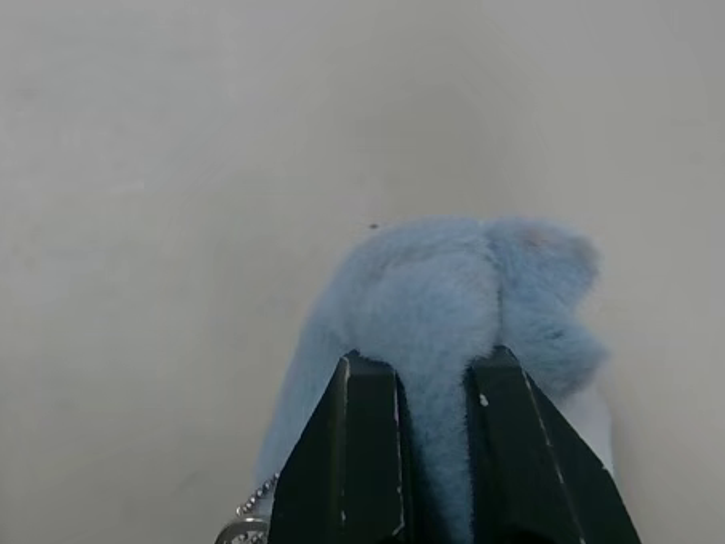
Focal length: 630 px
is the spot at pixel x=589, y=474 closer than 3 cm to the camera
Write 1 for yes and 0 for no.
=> 0
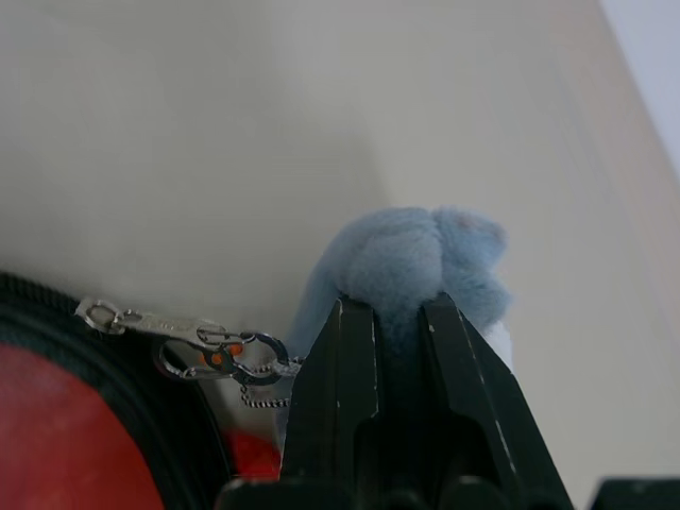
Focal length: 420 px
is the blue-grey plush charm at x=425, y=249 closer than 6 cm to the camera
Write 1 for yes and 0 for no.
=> 0
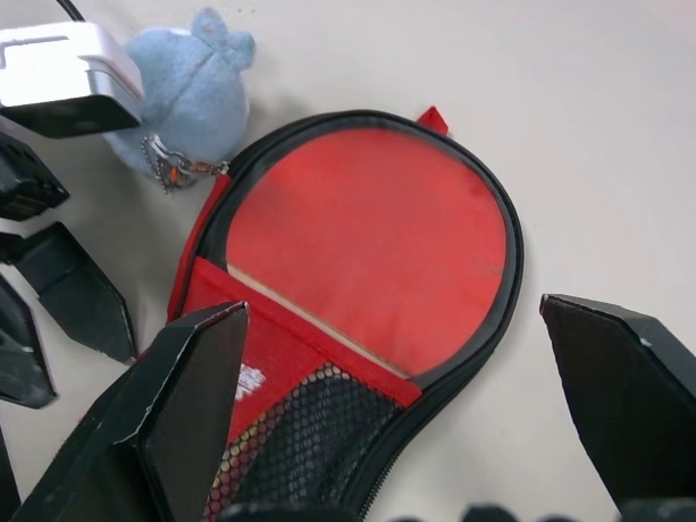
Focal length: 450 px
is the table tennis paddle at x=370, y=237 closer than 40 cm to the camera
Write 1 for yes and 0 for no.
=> 1
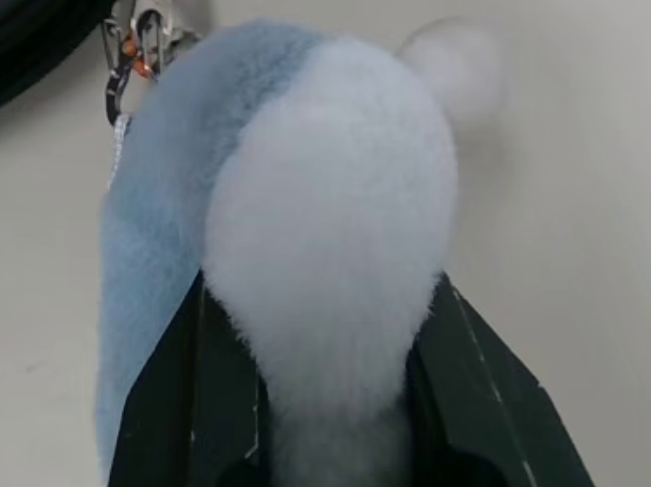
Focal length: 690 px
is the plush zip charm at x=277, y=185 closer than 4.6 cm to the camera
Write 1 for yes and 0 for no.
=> 0
